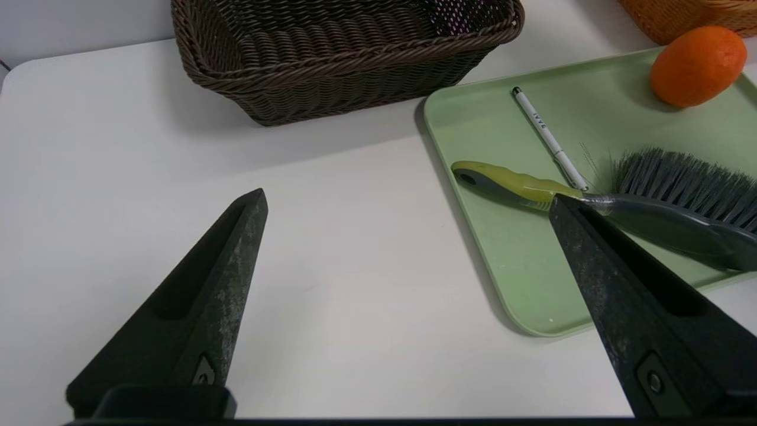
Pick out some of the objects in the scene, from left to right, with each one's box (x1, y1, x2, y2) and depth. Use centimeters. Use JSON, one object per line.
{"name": "dark brown wicker basket", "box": [172, 0, 524, 125], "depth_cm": 41.6}
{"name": "green plastic tray", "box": [425, 49, 757, 337], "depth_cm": 41.7}
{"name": "green cleaning brush", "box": [452, 148, 757, 271], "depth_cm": 32.4}
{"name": "white pen", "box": [512, 87, 588, 191], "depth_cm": 36.7}
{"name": "orange fruit", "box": [651, 26, 747, 107], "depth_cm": 37.1}

